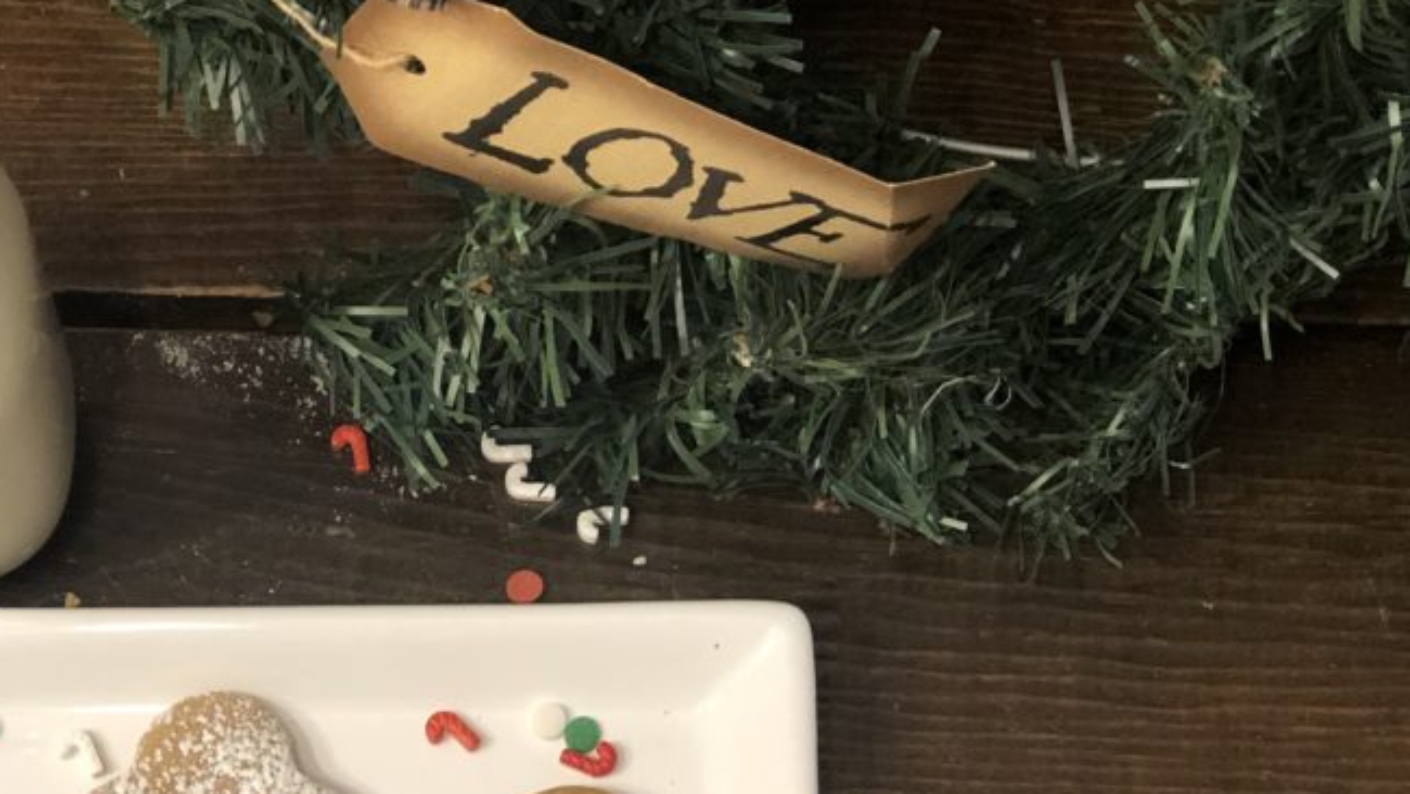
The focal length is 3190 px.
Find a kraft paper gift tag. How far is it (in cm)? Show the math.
Location: (617, 146)
Endpoints: (330, 53), (925, 239)
Size in pixels = √((925 - 330)² + (239 - 53)²) = 623 px
Physical size ≈ 10.4 cm
Depth = focal length × physical size / size in pixels = 3190 × 10.4 / 623 = 53.3 cm
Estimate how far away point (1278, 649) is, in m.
0.67
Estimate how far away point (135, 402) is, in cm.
67.2
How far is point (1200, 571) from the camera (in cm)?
67.4
